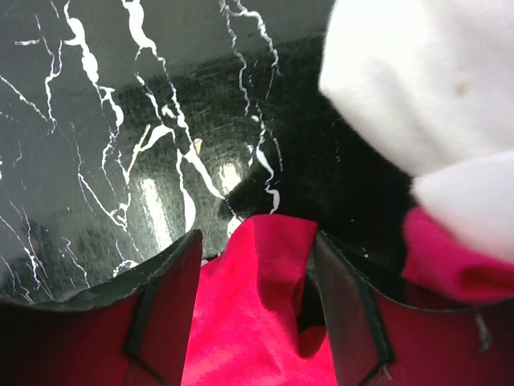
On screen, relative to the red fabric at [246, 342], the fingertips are higher.
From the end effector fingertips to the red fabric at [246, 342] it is 0.06 m.
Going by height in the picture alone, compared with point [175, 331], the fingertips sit higher.
